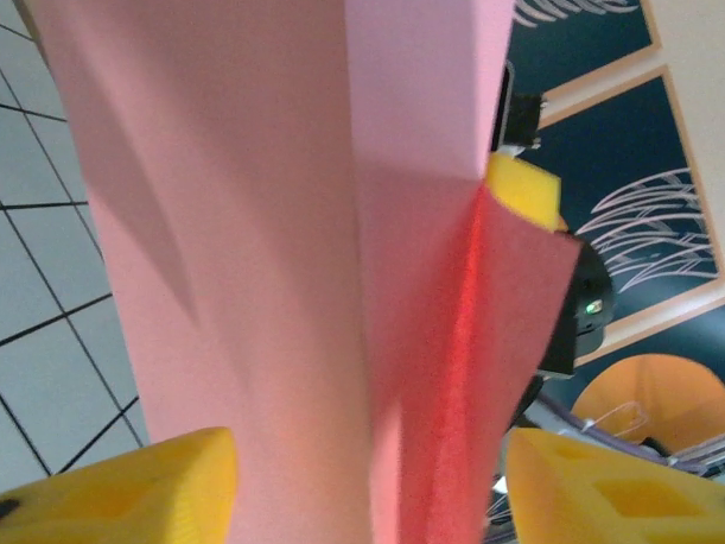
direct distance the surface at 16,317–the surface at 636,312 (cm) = 75.5
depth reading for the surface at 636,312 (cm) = 69.6
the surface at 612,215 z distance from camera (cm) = 66.9
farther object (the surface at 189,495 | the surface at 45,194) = surface at 45,194
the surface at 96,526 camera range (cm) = 5.8
